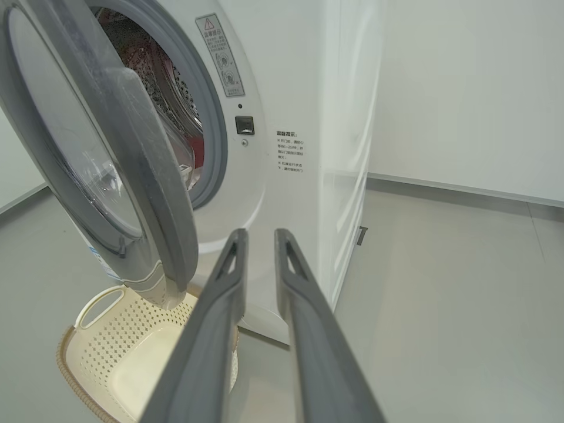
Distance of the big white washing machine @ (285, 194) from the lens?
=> approximately 35.5 centimetres
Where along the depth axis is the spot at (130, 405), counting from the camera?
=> approximately 46.7 centimetres
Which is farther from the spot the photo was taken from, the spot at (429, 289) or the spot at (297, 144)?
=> the spot at (429, 289)
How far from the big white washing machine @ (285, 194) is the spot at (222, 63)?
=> approximately 15.7 centimetres
